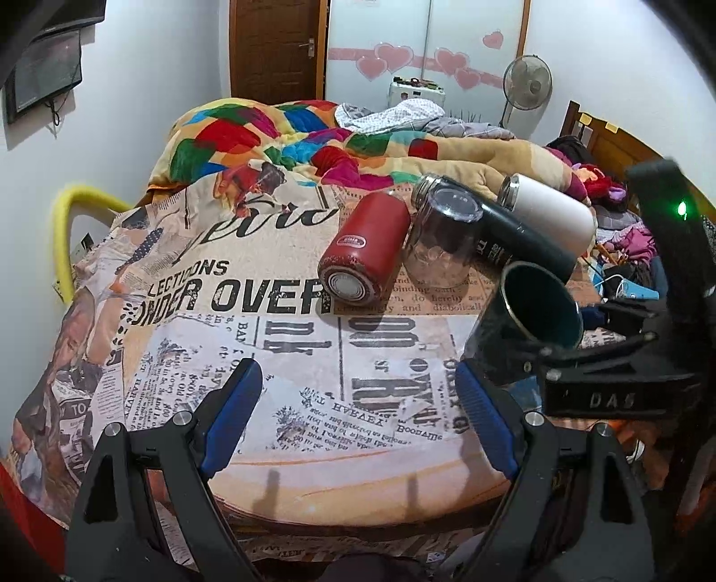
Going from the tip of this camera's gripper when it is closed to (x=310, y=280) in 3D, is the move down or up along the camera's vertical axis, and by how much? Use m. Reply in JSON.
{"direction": "up", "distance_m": 0.044}

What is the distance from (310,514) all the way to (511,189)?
0.383 m

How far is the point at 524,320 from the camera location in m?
0.181

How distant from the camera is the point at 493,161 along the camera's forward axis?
618mm

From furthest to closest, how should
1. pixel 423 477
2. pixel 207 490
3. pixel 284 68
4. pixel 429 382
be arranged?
1. pixel 284 68
2. pixel 429 382
3. pixel 423 477
4. pixel 207 490

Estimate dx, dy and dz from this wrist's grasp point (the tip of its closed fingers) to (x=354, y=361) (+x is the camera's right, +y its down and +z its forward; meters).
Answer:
(-0.003, 0.023, 0.087)

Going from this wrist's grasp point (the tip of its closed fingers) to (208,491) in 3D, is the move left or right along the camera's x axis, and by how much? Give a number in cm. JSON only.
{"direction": "left", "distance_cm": 3.7}

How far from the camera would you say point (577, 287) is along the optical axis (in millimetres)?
284

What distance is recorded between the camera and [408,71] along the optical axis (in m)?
1.537

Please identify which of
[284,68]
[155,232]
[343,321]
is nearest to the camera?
[343,321]

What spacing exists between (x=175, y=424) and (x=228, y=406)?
0.80 inches

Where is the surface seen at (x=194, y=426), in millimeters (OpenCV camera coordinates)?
(-50, 42, 66)

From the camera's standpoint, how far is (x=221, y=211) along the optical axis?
47.1 centimetres

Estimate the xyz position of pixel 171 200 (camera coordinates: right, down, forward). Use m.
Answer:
(-0.462, -0.218, 0.540)

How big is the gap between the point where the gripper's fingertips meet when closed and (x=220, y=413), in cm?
7.2

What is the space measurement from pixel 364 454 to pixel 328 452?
0.083 ft

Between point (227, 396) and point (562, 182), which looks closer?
point (227, 396)

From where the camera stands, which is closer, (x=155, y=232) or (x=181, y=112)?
(x=155, y=232)

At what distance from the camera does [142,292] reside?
1.090 feet

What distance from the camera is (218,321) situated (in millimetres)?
234

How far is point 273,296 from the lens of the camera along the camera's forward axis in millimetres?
257

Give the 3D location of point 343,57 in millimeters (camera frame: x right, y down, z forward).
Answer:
(-107, -1656, 1454)

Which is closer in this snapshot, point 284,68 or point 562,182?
point 562,182

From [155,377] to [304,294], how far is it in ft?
0.561

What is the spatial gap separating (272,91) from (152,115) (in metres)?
1.357

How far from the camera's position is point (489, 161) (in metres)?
0.625

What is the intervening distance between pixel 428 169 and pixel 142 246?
67.7 centimetres
